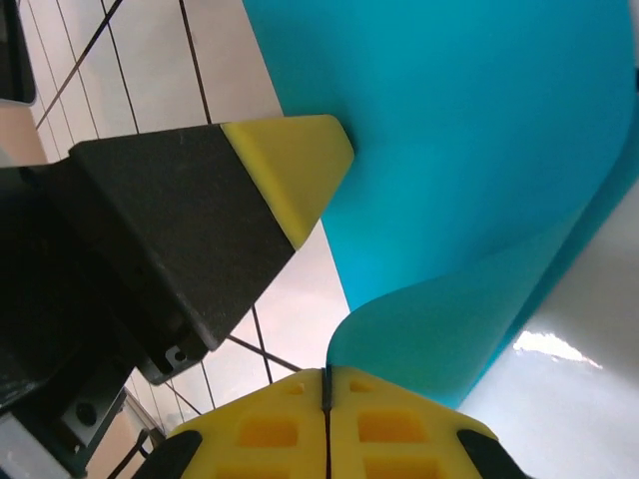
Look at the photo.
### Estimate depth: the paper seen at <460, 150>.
97 millimetres

